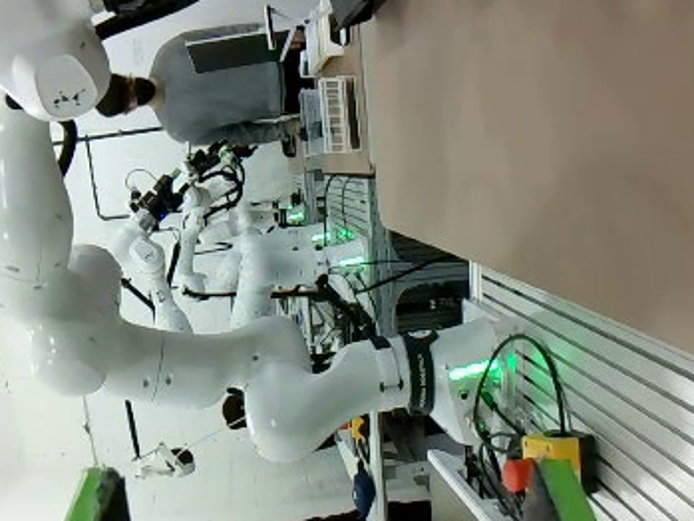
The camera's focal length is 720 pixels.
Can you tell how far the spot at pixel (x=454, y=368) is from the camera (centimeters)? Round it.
About 105 centimeters
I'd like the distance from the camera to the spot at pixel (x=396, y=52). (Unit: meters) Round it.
About 1.00 meters
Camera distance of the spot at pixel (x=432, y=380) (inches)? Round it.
About 41 inches
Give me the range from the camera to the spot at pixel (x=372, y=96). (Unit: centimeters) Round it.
About 120 centimeters
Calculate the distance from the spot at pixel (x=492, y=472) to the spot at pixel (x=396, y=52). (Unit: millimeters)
About 651 millimeters
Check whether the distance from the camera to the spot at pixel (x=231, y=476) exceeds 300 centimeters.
Yep
